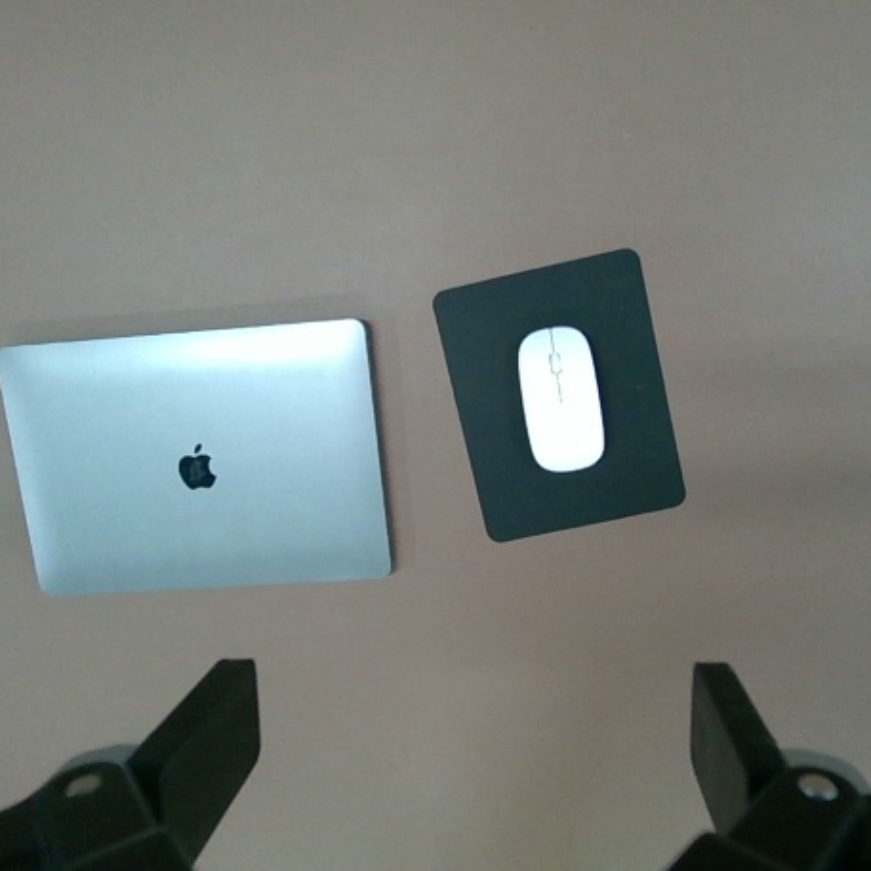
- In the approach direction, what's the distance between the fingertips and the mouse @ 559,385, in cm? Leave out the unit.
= 40.3
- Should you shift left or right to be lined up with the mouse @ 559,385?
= right
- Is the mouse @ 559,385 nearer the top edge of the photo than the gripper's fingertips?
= yes
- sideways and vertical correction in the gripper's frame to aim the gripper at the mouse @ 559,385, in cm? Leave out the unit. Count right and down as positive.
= 3.9, -5.4
